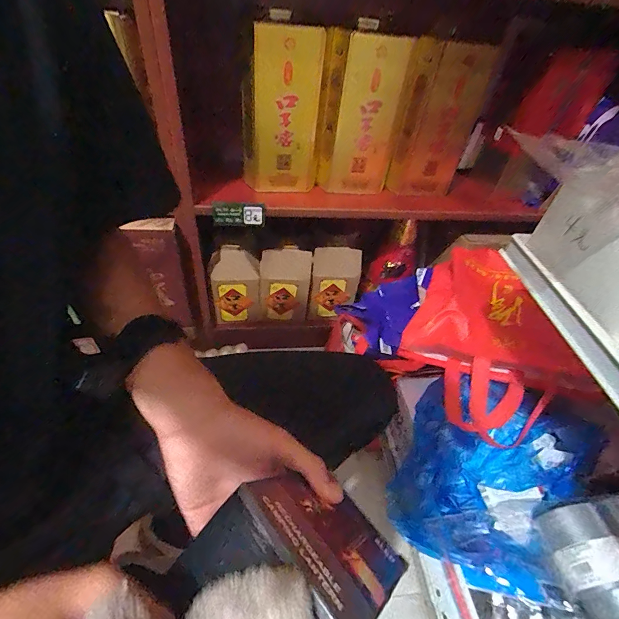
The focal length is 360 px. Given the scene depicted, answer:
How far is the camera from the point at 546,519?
0.47 metres

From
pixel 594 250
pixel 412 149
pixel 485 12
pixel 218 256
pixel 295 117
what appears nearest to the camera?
pixel 594 250

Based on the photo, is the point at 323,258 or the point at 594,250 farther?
the point at 323,258

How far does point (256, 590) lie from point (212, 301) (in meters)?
0.75

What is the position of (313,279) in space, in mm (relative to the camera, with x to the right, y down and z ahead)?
(10, -72, 877)

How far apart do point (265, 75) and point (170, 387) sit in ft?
1.77

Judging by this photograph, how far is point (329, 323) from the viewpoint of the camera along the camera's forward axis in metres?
0.95

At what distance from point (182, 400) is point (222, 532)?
11.5cm

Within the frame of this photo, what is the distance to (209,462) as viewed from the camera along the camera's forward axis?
0.28 m

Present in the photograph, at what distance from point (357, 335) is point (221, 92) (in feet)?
1.75

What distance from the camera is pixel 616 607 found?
394 millimetres

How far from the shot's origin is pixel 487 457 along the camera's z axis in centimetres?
52.0

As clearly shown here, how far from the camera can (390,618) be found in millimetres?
652

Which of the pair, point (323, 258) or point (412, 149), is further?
point (323, 258)

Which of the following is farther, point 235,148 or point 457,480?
point 235,148

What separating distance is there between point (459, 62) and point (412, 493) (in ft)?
2.26

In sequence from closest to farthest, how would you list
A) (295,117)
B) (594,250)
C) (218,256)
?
(594,250) → (295,117) → (218,256)

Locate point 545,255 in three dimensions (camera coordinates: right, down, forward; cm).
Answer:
(26.6, -6.1, 40.8)

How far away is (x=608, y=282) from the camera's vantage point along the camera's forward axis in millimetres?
338

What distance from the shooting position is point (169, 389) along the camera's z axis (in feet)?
0.96

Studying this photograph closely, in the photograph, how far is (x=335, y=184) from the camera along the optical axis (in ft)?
2.45

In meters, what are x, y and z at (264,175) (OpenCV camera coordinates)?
(-0.088, -0.265, 0.715)

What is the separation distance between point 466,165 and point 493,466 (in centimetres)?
76.4
